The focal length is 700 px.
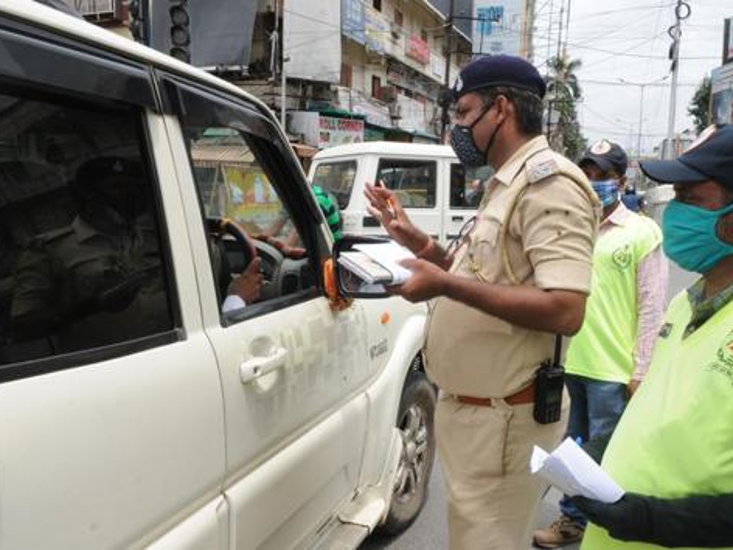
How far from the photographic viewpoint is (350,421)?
251cm

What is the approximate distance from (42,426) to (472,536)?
51.6 inches

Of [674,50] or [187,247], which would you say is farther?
[674,50]

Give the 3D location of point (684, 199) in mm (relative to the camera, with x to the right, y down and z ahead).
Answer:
(697, -165, 1532)

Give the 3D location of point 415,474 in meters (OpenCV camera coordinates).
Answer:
(0.25, 1.01, 3.54)

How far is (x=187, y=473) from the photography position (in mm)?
1547

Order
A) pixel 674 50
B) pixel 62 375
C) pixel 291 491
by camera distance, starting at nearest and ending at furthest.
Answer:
pixel 62 375 < pixel 291 491 < pixel 674 50

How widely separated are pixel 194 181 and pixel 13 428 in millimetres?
801

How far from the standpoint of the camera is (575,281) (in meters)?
1.78

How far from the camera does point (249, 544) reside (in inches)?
72.1

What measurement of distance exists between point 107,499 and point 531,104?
151 cm

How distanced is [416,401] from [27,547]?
240 centimetres

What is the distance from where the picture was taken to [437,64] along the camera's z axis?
36952 mm

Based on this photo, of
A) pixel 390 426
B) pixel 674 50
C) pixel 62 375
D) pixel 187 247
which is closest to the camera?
pixel 62 375

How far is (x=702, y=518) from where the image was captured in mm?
1316

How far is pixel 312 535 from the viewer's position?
7.55 ft

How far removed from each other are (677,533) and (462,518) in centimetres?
81

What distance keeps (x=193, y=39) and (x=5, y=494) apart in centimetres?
1829

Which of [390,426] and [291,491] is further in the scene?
[390,426]

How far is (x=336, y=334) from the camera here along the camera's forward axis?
7.88 ft

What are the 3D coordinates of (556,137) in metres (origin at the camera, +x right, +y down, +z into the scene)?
(15.33, -11.07, 56.28)

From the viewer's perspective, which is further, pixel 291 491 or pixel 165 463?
pixel 291 491

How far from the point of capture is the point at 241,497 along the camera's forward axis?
1.78 m
